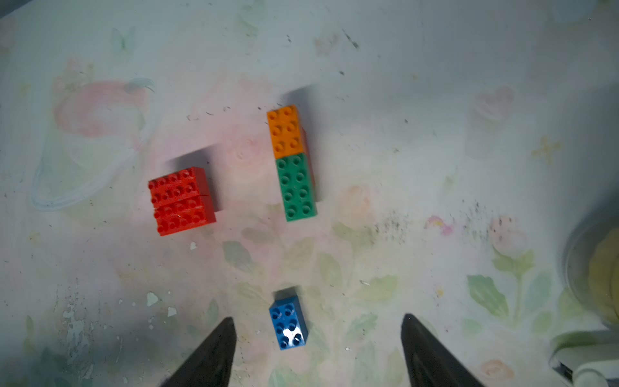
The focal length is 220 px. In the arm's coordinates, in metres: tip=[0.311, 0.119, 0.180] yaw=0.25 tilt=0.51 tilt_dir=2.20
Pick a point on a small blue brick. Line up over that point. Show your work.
Small blue brick: at (287, 315)
Going straight down, the gripper lands at: (342, 246)
Error right in the image ≈ -0.062 m
Error up in the image ≈ -0.073 m
Image right, in the arm's axes = (cos(yaw), sin(yaw)) = (cos(0.25), sin(0.25)) = (0.969, 0.247)
Image up, in the arm's axes = (-sin(yaw), cos(yaw)) = (-0.247, 0.969)
Move = error right · image right + error up · image up = -0.062 · (0.969, 0.247) + (-0.073) · (-0.247, 0.969) = (-0.042, -0.086) m
Target = tip + move = (0.311, 0.119) + (-0.042, -0.086) = (0.269, 0.033) m
Distance to move = √((-0.042)² + (-0.086)²) = 0.096 m
Already lined up (within 0.02 m)? 0.096 ≥ 0.02, so no
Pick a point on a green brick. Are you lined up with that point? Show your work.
Green brick: at (293, 165)
Going straight down, the gripper lands at: (342, 246)
Error right in the image ≈ -0.049 m
Error up in the image ≈ 0.085 m
Image right, in the arm's axes = (cos(yaw), sin(yaw)) = (cos(0.25), sin(0.25)) = (0.969, 0.247)
Image up, in the arm's axes = (-sin(yaw), cos(yaw)) = (-0.247, 0.969)
Move = error right · image right + error up · image up = -0.049 · (0.969, 0.247) + 0.085 · (-0.247, 0.969) = (-0.068, 0.070) m
Target = tip + move = (0.311, 0.119) + (-0.068, 0.070) = (0.243, 0.189) m
Distance to move = √((-0.068)² + 0.070²) = 0.098 m
Lined up (within 0.02 m)? 0.098 ≥ 0.02, so no
